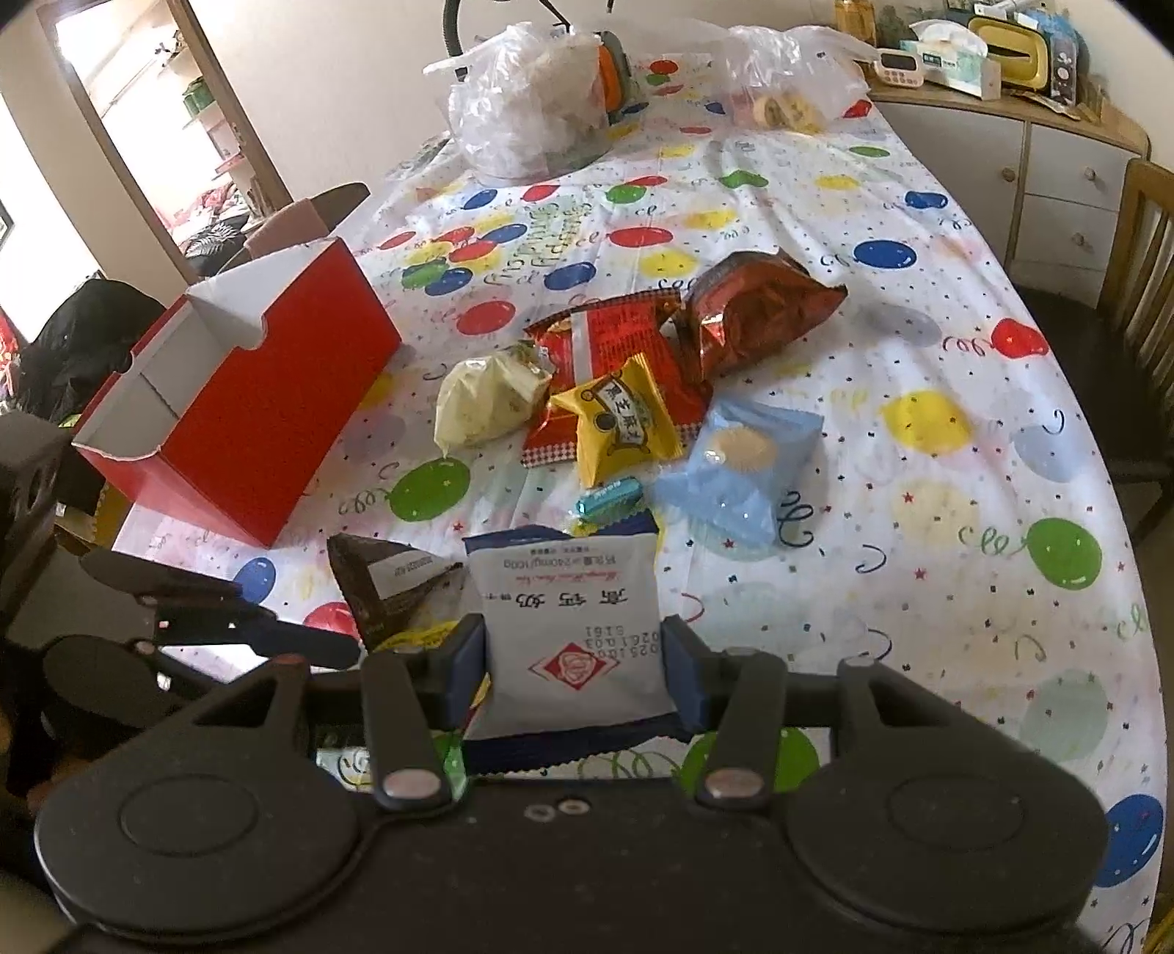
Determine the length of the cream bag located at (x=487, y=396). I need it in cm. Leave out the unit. 6.8
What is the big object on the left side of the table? It is a red cardboard box with a pale interior.
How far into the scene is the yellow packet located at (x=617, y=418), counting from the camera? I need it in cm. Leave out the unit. 26.9
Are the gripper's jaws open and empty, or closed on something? The jaws are closed on a white packet with dark blue ends.
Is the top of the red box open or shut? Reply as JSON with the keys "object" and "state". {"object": "red box", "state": "open"}
